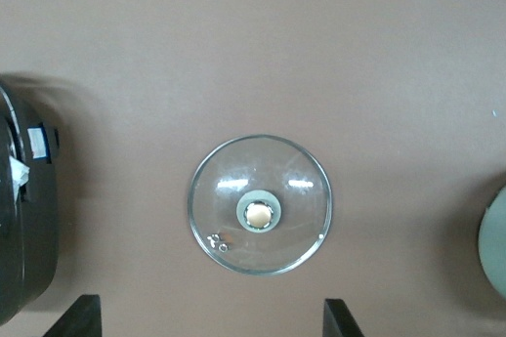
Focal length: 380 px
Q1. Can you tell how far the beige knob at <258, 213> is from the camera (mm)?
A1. Depth: 580 mm.

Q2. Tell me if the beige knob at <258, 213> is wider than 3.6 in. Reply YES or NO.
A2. NO

